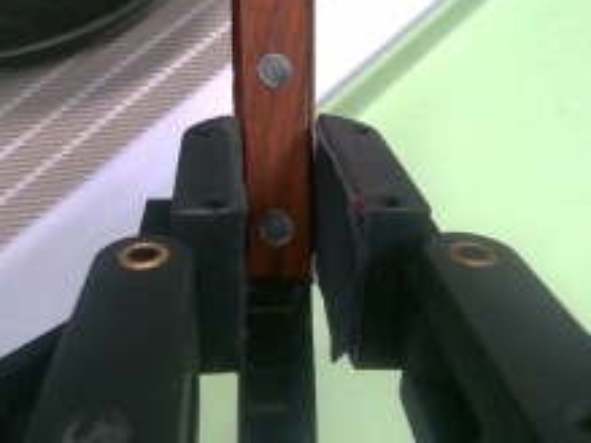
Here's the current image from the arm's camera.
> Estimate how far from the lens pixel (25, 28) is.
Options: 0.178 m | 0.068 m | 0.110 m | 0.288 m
0.178 m
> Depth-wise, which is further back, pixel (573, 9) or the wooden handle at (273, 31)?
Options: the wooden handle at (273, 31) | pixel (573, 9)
pixel (573, 9)
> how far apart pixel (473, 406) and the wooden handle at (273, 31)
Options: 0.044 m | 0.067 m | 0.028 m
0.067 m
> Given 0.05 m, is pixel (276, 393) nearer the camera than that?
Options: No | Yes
No
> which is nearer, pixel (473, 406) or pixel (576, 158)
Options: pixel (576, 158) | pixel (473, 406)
pixel (473, 406)
